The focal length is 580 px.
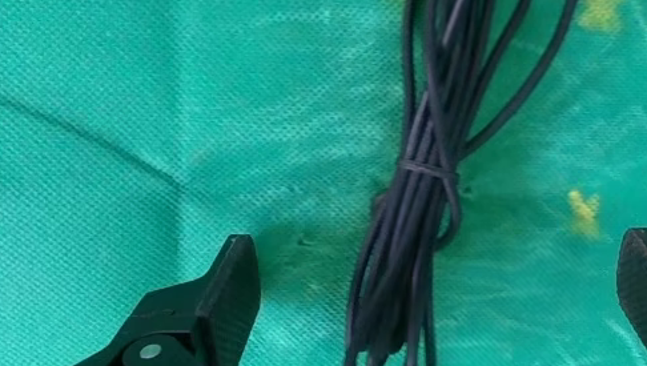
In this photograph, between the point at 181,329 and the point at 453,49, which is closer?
the point at 181,329

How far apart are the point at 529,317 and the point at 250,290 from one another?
0.091 meters

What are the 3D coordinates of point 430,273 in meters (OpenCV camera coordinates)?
(0.031, 0.026, 0.163)

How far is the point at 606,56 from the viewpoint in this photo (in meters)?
0.164

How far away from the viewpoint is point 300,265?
171mm

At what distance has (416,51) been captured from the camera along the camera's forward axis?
0.530 feet

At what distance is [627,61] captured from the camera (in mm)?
165

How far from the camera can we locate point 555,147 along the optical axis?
168mm

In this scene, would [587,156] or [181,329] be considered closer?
[181,329]

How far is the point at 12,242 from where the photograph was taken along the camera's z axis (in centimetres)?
16.6

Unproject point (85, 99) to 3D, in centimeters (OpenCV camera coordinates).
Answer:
(-6.1, -2.1, 16.1)

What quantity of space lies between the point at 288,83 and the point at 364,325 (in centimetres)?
7.1

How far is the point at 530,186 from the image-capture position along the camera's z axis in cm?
17.0

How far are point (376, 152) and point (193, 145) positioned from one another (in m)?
0.050

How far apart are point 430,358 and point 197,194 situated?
3.30 inches

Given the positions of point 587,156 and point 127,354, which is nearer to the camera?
point 127,354

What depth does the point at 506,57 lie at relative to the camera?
0.163 m

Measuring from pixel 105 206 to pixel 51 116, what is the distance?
0.087 ft

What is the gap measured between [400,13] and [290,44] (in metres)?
0.031

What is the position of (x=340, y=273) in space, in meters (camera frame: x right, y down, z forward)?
(0.005, 0.027, 0.172)

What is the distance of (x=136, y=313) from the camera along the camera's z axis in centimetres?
11.7
